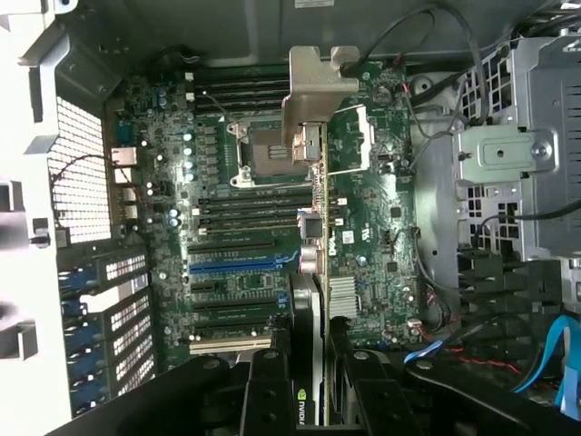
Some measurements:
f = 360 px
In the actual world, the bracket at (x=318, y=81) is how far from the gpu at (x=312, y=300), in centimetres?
approx. 8.1 centimetres

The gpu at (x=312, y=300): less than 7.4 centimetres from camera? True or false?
false

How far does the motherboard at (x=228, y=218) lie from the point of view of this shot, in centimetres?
approx. 37.3 centimetres

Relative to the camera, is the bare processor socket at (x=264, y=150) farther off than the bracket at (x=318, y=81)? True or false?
true

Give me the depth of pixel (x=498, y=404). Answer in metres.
approx. 0.082 metres

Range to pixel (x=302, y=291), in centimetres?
approx. 14.3 centimetres

